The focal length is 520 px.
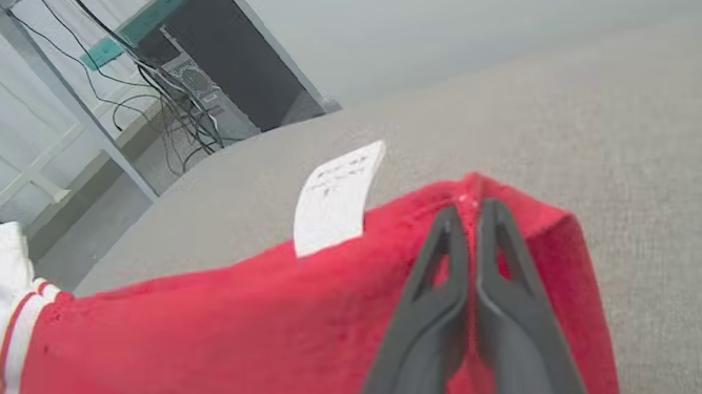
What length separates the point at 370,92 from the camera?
950 mm

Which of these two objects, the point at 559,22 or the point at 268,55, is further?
the point at 268,55

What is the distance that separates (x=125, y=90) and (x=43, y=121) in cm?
37.4

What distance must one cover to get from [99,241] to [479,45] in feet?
5.69

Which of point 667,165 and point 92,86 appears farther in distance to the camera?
point 92,86

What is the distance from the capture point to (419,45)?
0.81 metres

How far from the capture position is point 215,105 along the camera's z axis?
5.631ft

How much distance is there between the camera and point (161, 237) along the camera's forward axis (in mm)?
581

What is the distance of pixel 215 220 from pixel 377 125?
180mm

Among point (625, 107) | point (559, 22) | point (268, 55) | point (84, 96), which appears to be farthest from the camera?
point (84, 96)

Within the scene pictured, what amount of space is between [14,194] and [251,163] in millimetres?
2196

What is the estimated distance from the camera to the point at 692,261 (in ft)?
0.64

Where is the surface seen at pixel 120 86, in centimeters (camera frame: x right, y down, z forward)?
(-106.8, -52.7, 272.0)

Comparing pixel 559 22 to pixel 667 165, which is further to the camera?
pixel 559 22

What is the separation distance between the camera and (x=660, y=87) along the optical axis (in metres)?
0.29

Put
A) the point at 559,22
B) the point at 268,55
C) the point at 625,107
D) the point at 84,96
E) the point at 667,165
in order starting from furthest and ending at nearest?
the point at 84,96, the point at 268,55, the point at 559,22, the point at 625,107, the point at 667,165

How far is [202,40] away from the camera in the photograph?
5.477 feet

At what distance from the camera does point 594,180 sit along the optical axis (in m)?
0.26

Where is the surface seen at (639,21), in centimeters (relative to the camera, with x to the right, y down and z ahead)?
(36.4, -22.6, 59.9)

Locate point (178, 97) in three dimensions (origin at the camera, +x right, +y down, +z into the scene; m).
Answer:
(-0.518, -0.309, 1.736)

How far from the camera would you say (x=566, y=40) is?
0.67m

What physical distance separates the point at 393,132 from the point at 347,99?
562mm

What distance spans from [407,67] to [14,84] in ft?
7.06
